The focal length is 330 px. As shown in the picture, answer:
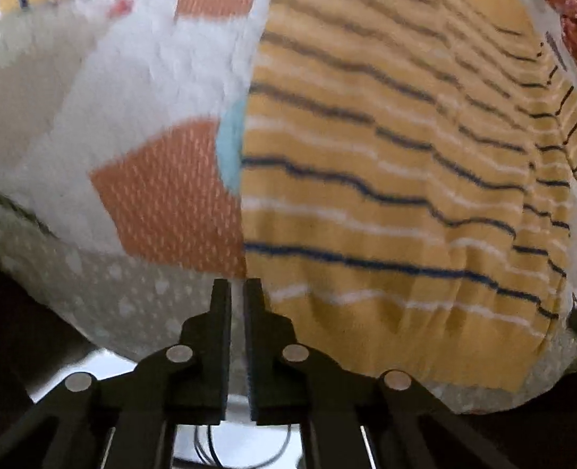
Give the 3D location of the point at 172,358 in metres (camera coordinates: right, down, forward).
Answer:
(-0.026, 0.030, 0.070)

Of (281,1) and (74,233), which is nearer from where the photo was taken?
(74,233)

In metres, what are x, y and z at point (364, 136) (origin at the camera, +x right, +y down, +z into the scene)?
(0.045, -0.054, 0.176)

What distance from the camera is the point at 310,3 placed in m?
0.187

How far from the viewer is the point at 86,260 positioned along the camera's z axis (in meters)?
0.153

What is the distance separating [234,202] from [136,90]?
0.083 metres

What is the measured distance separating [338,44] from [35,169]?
0.654 feet

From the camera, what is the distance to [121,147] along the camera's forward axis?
149 mm

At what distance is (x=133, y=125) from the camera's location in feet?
0.495

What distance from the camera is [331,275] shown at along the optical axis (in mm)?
169

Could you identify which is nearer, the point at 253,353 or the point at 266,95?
the point at 253,353

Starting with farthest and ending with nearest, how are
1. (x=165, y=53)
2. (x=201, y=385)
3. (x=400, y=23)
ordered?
1. (x=400, y=23)
2. (x=165, y=53)
3. (x=201, y=385)

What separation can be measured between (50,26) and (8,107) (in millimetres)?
63

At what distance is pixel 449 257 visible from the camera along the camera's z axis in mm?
180

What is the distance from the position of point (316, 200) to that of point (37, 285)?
179 mm

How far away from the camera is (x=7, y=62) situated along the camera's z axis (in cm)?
12.3

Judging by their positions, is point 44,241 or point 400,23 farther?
point 400,23

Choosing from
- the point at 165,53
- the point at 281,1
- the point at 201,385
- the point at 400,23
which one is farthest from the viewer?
the point at 400,23

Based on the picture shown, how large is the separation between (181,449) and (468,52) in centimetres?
64.4

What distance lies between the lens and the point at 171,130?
0.517ft

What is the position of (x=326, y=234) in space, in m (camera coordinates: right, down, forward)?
(0.020, 0.000, 0.167)

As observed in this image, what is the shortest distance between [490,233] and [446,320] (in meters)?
0.064

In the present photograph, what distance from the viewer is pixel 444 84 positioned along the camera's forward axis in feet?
0.699
